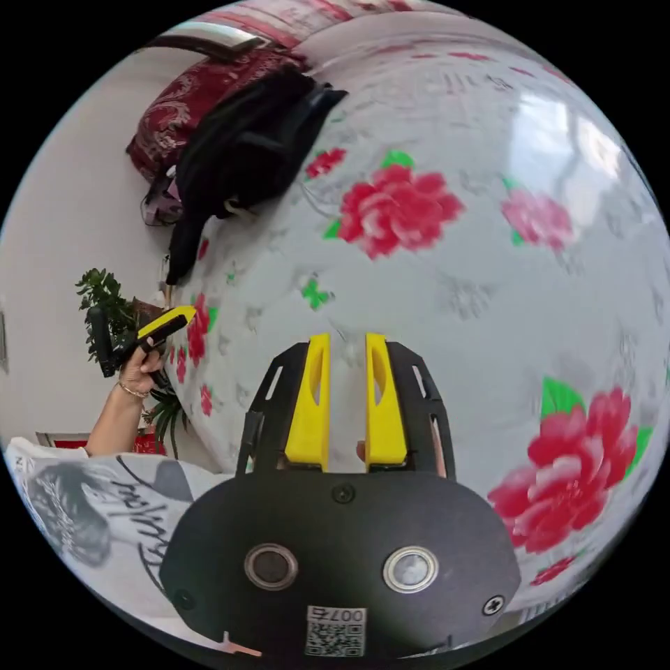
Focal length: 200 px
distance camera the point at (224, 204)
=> It's 0.338 metres away.
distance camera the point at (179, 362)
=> It's 0.556 metres away.
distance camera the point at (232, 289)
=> It's 0.348 metres away.
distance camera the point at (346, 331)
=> It's 0.204 metres away.
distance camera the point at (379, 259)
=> It's 0.188 metres away.
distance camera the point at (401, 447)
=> It's 0.060 metres away.
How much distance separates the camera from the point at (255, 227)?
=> It's 0.328 metres away.
